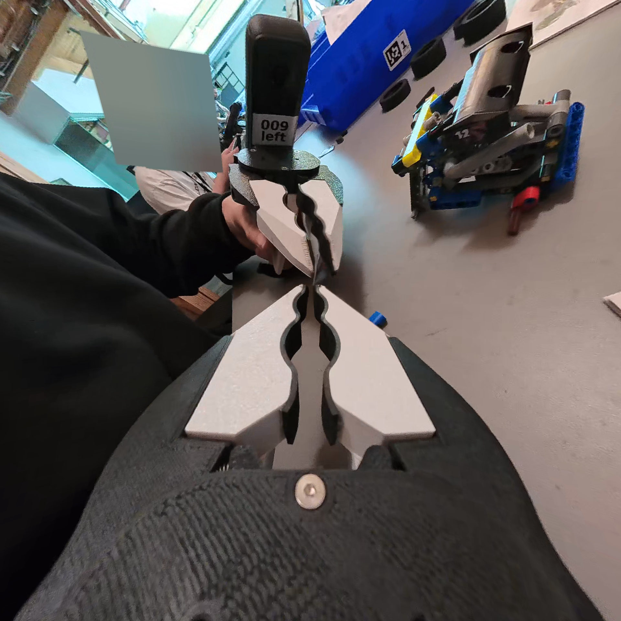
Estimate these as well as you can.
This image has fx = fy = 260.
Pick the nearer of pixel [573, 259] and pixel [363, 302]. Format: JSON

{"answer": "pixel [573, 259]"}

depth check: pixel [32, 580] vs pixel [10, 10], which is farther
Format: JSON

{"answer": "pixel [10, 10]"}

How much distance separates the camera from pixel [223, 91] in inches? Format: JSON

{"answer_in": 186.7}

What is the distance between the camera and pixel [266, 346] in inches? Format: JSON

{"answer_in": 3.5}

Is pixel [111, 197] more distant from the camera than 30 in? Format: JSON

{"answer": false}

